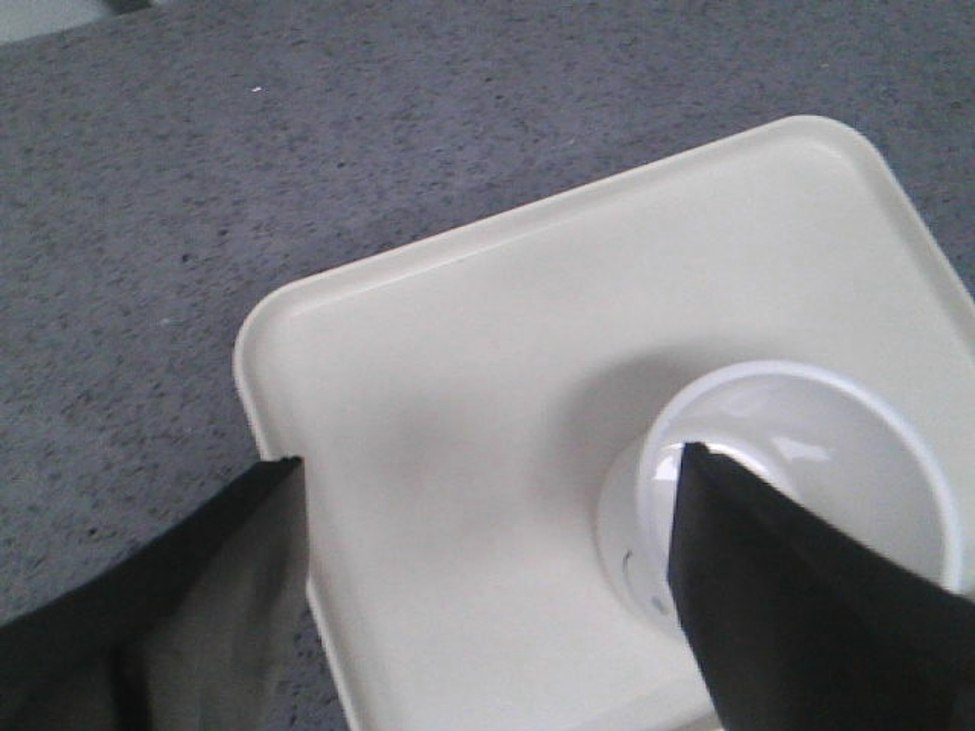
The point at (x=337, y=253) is 0.0 cm above the counter.
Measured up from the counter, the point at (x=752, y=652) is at 21.1 cm.
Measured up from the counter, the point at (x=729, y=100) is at 0.0 cm.
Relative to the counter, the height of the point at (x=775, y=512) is 21.5 cm.
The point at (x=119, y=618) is 22.9 cm above the counter.
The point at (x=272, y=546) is 20.1 cm above the counter.
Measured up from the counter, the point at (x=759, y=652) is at 21.3 cm.
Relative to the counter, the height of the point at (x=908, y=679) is 23.9 cm.
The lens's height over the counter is 30.6 cm.
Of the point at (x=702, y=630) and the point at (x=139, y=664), the point at (x=702, y=630) is lower.
